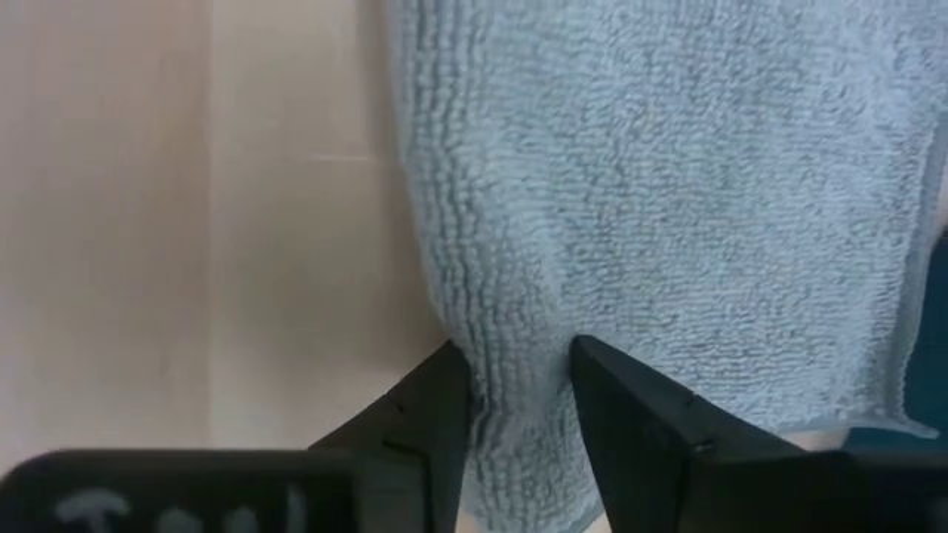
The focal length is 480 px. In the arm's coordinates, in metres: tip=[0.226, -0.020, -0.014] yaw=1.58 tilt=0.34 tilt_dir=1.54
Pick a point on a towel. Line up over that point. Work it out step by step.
Towel: pixel (673, 153)
Going straight down, the gripper lands at: (522, 349)
Error right in the picture ≈ 0.036 m
Error up in the picture ≈ 0.042 m
Picture right, in the arm's axes = (cos(yaw), sin(yaw)) = (cos(1.58), sin(1.58)) = (-0.009, 1.000)
Picture up, in the arm's axes = (-sin(yaw), cos(yaw)) = (-1.000, -0.009)
Move = error right × picture right + error up × picture up = 0.036 × (-0.009, 1.000) + 0.042 × (-1.000, -0.009) = (-0.042, 0.036) m
Target = tip + move = (0.226, -0.020) + (-0.042, 0.036) = (0.184, 0.016) m
Length of the move = √((-0.042)² + 0.036²) = 0.055 m
Lined up before the move (within 0.02 m)? 0.055 ≥ 0.02, so no
